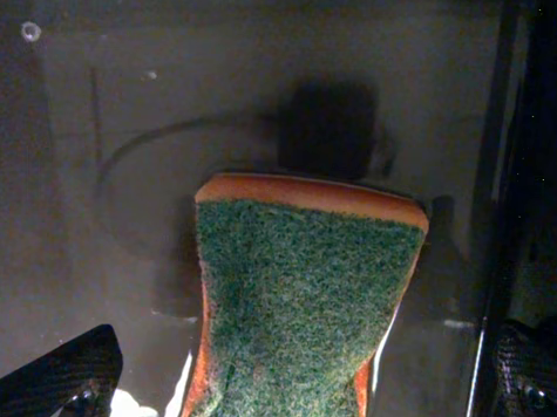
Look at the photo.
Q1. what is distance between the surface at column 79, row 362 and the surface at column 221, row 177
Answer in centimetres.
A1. 5.3 centimetres.

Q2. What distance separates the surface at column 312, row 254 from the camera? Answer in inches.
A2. 3.6 inches.

